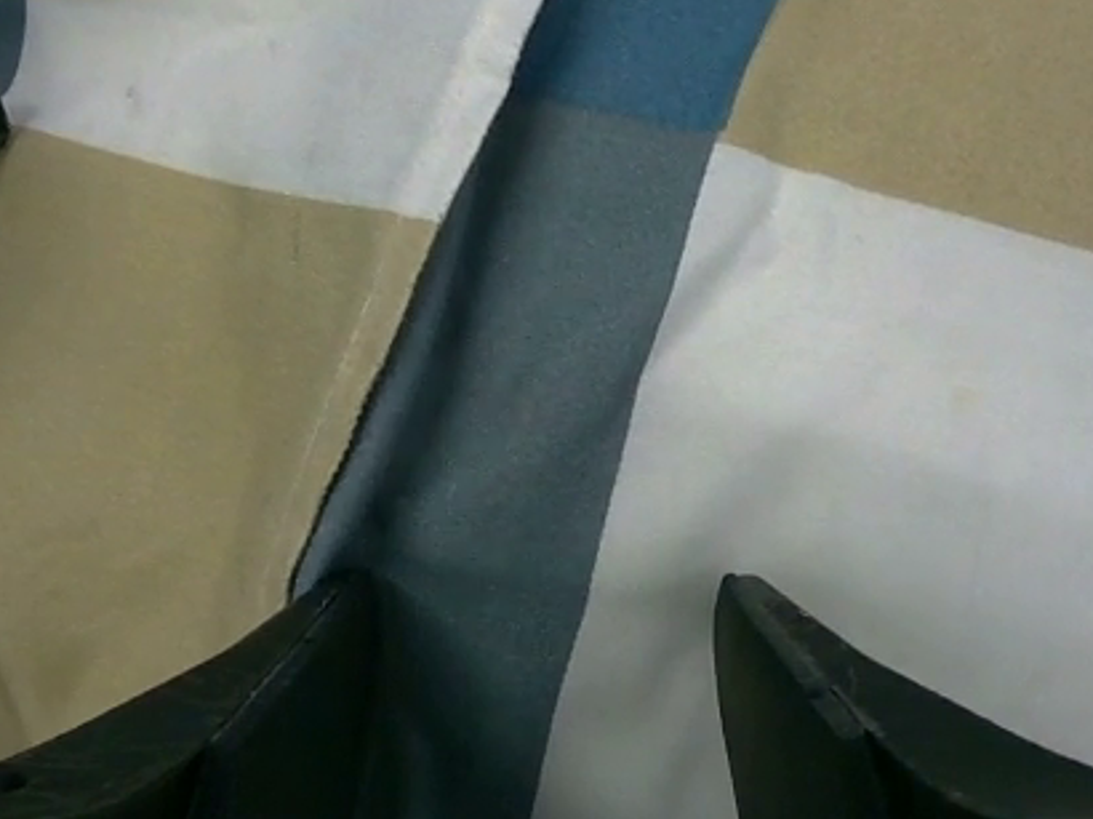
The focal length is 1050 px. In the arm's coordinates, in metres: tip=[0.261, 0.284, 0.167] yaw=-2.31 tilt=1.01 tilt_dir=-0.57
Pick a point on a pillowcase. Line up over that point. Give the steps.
Pillowcase: pixel (979, 454)
Where the gripper would land: (525, 579)
Gap right in the picture ≈ 0.061 m
Gap up in the picture ≈ 0.016 m
Picture right, in the arm's axes = (cos(yaw), sin(yaw)) = (cos(-2.31), sin(-2.31)) = (-0.674, -0.739)
Picture up, in the arm's axes = (-sin(yaw), cos(yaw)) = (0.739, -0.674)
Move = gap right × picture right + gap up × picture up = 0.061 × (-0.674, -0.739) + 0.016 × (0.739, -0.674) = (-0.029, -0.056) m
Goal = tip + move = (0.261, 0.284) + (-0.029, -0.056) = (0.232, 0.228) m
Distance to move = √((-0.029)² + (-0.056)²) = 0.063 m
Already lined up (within 0.02 m)? 0.063 ≥ 0.02, so no
